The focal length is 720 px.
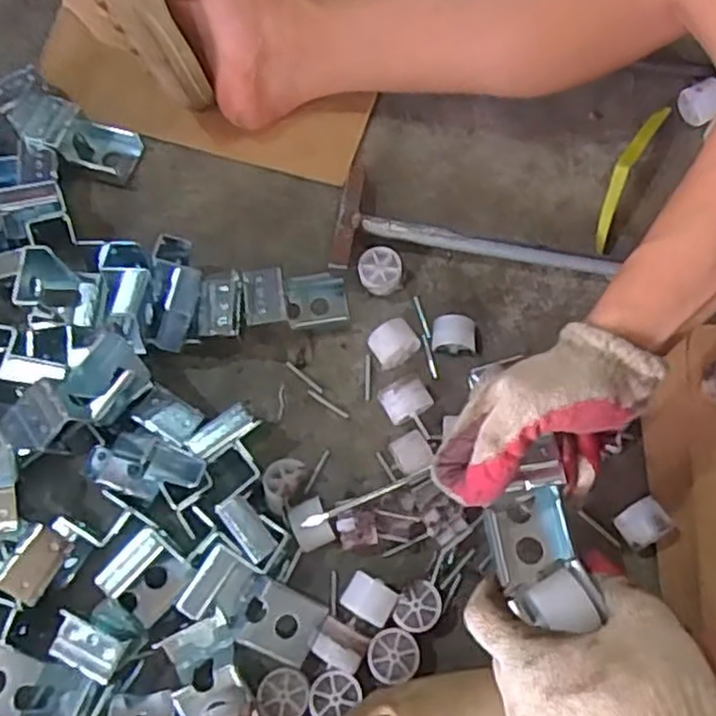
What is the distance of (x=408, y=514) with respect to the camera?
527 mm

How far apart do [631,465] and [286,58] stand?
431mm

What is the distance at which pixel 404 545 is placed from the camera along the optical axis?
531mm

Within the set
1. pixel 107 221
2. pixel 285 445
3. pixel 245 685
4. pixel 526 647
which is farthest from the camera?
pixel 107 221

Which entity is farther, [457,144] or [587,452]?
[457,144]

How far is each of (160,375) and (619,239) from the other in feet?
1.285

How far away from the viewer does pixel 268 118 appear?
0.635 m

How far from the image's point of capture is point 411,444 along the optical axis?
0.530 meters

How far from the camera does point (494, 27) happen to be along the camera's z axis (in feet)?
1.770

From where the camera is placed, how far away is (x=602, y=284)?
0.587m

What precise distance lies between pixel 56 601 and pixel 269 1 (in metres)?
0.492

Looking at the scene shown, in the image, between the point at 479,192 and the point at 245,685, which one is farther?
the point at 479,192

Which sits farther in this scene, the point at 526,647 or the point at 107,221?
the point at 107,221

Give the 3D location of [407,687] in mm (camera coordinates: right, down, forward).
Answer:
(32, 207, 458)

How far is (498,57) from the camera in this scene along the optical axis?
1.822 feet

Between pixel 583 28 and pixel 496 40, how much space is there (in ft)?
0.213

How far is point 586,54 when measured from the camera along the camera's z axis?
0.550m

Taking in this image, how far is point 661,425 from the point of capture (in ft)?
1.791

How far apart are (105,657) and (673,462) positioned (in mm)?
423

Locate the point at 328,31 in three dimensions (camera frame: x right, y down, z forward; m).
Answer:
(-0.024, -0.270, 0.594)

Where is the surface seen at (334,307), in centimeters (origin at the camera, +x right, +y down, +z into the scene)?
(-1.9, -4.2, 60.2)

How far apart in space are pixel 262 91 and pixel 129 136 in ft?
0.420

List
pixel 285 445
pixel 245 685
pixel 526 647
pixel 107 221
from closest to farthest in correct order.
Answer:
1. pixel 526 647
2. pixel 245 685
3. pixel 285 445
4. pixel 107 221
